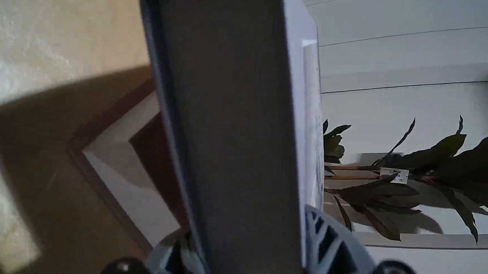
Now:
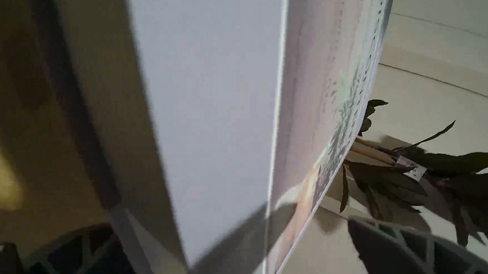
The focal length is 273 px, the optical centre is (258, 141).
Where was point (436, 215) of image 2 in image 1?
[435, 207]
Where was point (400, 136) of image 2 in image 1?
[374, 149]
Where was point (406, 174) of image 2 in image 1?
[393, 181]
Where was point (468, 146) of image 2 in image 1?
[437, 135]
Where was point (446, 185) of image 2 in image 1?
[431, 177]
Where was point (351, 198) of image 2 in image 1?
[354, 223]
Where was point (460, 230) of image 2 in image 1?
[462, 212]
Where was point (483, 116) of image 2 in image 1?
[439, 102]
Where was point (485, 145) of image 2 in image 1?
[451, 127]
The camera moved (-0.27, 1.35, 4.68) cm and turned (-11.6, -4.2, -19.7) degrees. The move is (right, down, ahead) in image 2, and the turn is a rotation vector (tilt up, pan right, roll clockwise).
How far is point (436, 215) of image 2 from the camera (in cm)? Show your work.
Match in image 1: (435, 207)
Lens distortion: too large to triangulate
Depth ≈ 123.6 cm
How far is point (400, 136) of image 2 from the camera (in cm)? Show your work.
Match in image 1: (374, 149)
Lens distortion: small
Without the rotation = (374, 149) rotated by (11.6, 4.2, 19.7) degrees = (398, 138)
Disparity in x = 398 - 400 = -2 px, too small to triangulate
Depth ≈ 168.4 cm
